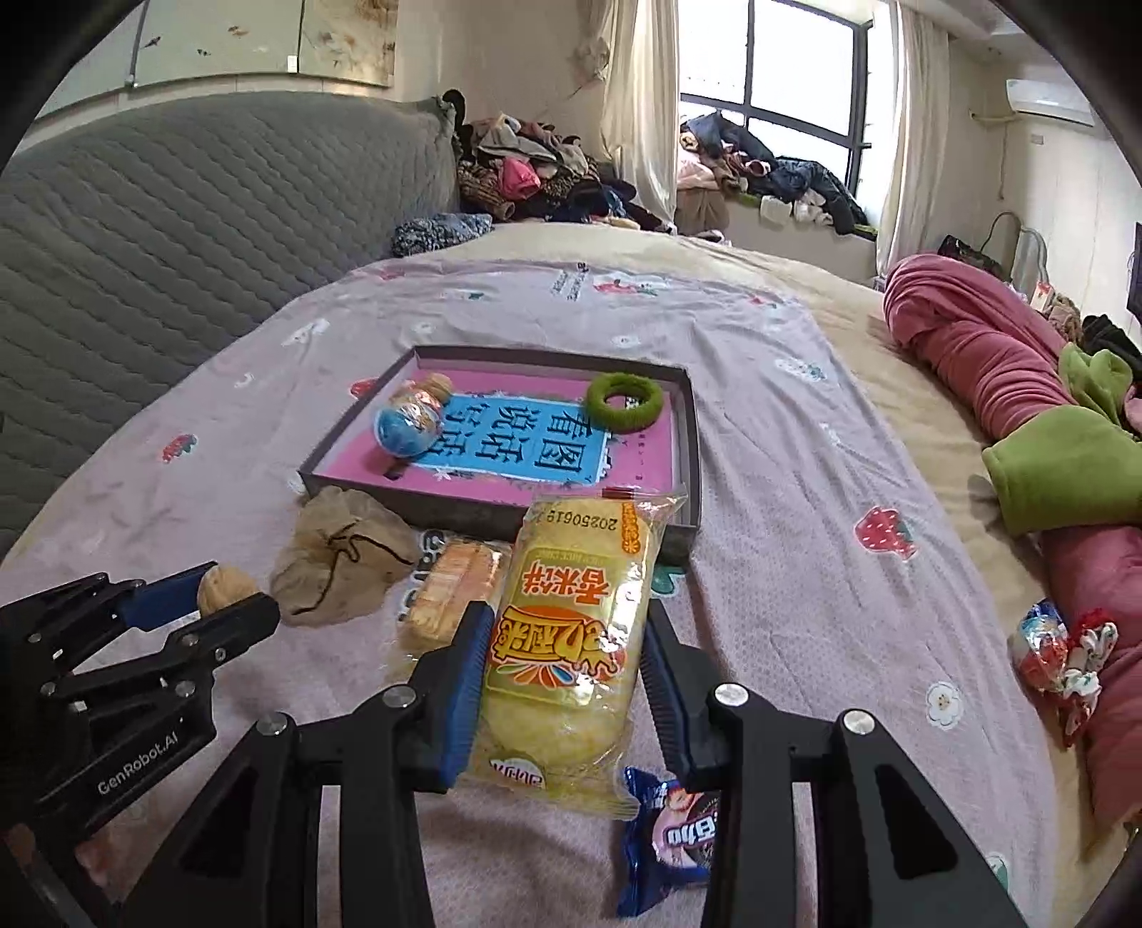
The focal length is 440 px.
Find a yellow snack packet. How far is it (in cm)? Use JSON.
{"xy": [561, 674], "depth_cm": 9.5}
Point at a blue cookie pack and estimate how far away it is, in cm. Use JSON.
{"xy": [668, 845], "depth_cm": 13.2}
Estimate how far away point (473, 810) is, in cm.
15.7
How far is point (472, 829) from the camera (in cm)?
15.0
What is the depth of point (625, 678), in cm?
9.7
